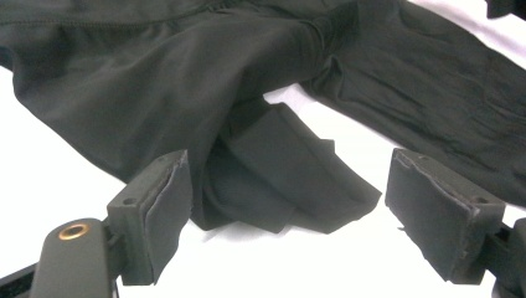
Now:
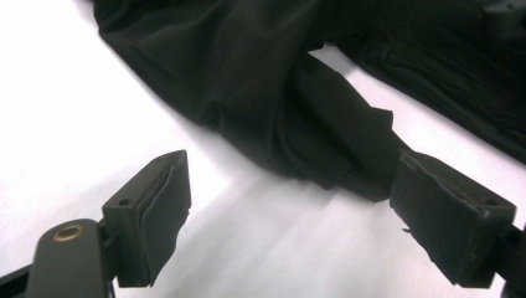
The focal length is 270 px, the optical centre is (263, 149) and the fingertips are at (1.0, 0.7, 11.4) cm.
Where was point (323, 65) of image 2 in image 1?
[272, 106]
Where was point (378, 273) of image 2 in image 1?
out of view
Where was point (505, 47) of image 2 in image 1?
[452, 70]
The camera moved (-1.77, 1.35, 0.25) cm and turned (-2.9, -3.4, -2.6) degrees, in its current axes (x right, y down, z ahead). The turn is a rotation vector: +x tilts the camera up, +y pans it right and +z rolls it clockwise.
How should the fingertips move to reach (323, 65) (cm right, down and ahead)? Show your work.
Match in image 1: (272, 106)
Lens distortion: small
Without the rotation = (272, 106) rotated by (2.9, 3.4, 2.6) degrees = (291, 92)
Parallax in x = 291 − 323 = -32 px
Pixels from centre = 291 − 263 = 28 px
Depth = (focal length × move right − pixels from centre × move ahead) / parallax = (270 × (-1.77) − 28 × 0.25) / (-32) = (-477.9 − 7) / (-32) = -484.9 / (-32) = 15.2 cm
Right of the camera = (x − centre x) × depth / focal length = (323 − 263) × 15.2 / 270 = 3.4 cm
Down from the camera = (y − centre y) × depth / focal length = (65 − 149) × 15.2 / 270 = -4.7 cm
From the fingertips = (right, down, depth) − fingertips = (3.4, -4.7, 15.2) − (1.0, 0.7, 11.4) = (2.4, -5.4, 3.8) cm
Between the fingers? no
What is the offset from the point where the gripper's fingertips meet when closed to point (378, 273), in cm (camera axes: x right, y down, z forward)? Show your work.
Match in image 1: out of view, so can't triangulate
Depth ≈ 13.1 cm
Right of the camera = (x − centre x) × depth / focal length = (378 − 263) × 13.1 / 270 = 5.6 cm
Down from the camera = (y − centre y) × depth / focal length = (273 − 149) × 13.1 / 270 = 6.0 cm
From the fingertips = (right, down, depth) − fingertips = (5.6, 6.0, 13.1) − (1.0, 0.7, 11.4) = (4.6, 5.3, 1.7) cm
Between the fingers? no
